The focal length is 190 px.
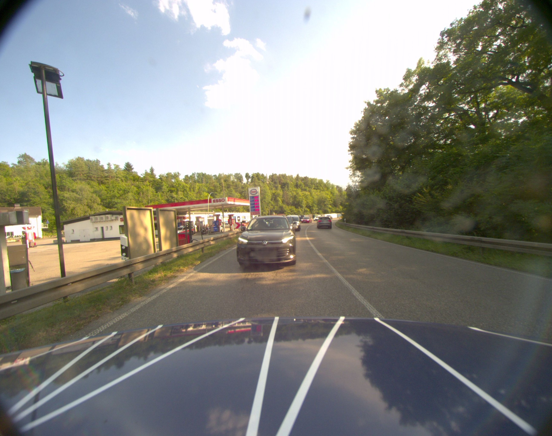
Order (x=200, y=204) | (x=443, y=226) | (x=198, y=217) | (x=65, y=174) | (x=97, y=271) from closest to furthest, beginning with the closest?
(x=97, y=271) < (x=443, y=226) < (x=200, y=204) < (x=198, y=217) < (x=65, y=174)

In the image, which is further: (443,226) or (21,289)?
(443,226)

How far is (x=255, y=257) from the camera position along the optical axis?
550 cm

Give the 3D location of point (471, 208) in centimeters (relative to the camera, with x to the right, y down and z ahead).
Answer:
(976, -61, 974)

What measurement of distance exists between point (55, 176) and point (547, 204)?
12049 centimetres

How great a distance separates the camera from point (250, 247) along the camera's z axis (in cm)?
550

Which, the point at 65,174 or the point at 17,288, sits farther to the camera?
the point at 65,174

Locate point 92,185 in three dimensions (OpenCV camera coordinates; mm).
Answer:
(-72256, -13707, 75713)

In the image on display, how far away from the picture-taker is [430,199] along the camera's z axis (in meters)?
14.7

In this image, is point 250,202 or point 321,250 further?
point 250,202

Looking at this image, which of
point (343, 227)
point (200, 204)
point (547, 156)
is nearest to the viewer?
point (547, 156)

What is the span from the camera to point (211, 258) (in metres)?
8.05

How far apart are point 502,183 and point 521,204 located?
3.87ft

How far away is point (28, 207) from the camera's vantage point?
54845 mm

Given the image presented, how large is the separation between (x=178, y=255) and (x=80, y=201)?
267 ft

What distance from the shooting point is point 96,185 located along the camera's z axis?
77.2 metres

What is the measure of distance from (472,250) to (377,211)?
1035 cm

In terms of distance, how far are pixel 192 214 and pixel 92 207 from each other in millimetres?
47028

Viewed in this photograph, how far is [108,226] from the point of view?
32.1m

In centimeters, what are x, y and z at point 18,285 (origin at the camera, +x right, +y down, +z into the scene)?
(-737, 185, 552)

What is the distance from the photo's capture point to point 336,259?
733cm

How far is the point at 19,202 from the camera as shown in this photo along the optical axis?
64196mm

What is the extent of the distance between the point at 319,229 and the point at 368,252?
49.6 feet
